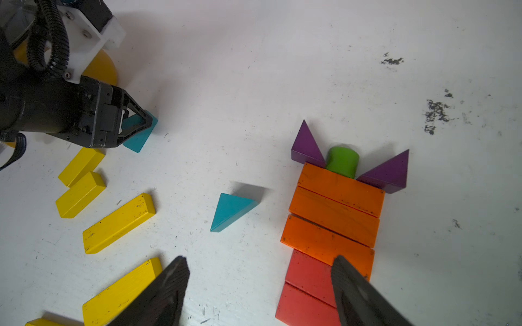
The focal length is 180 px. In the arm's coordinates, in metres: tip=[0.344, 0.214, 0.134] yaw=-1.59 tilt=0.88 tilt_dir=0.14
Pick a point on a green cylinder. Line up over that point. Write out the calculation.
Green cylinder: pixel (342, 162)
Where the gripper would land: (280, 255)
Error right in the image ≈ 0.077 m
Error up in the image ≈ 0.094 m
Image right, in the arm's axes = (cos(yaw), sin(yaw)) = (cos(-1.59), sin(-1.59)) = (-0.019, -1.000)
Image up, in the arm's axes = (-sin(yaw), cos(yaw)) = (1.000, -0.019)
Move = error right × image right + error up × image up = 0.077 × (-0.019, -1.000) + 0.094 × (1.000, -0.019) = (0.093, -0.079) m
Target = tip + move = (0.344, 0.214) + (0.093, -0.079) = (0.437, 0.135) m
Length of the move = √(0.093² + (-0.079)²) = 0.122 m
Lined up before moving (within 0.02 m)? 0.122 ≥ 0.02, so no
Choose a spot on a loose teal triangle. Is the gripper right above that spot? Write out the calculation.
Loose teal triangle: pixel (230, 210)
Where the gripper would land: (280, 255)
Error right in the image ≈ -0.052 m
Error up in the image ≈ 0.042 m
Image right, in the arm's axes = (cos(yaw), sin(yaw)) = (cos(-1.59), sin(-1.59)) = (-0.019, -1.000)
Image up, in the arm's axes = (-sin(yaw), cos(yaw)) = (1.000, -0.019)
Move = error right × image right + error up × image up = -0.052 × (-0.019, -1.000) + 0.042 × (1.000, -0.019) = (0.043, 0.051) m
Target = tip + move = (0.344, 0.214) + (0.043, 0.051) = (0.387, 0.265) m
Length of the move = √(0.043² + 0.051²) = 0.067 m
Lined up (within 0.02 m)? 0.067 ≥ 0.02, so no
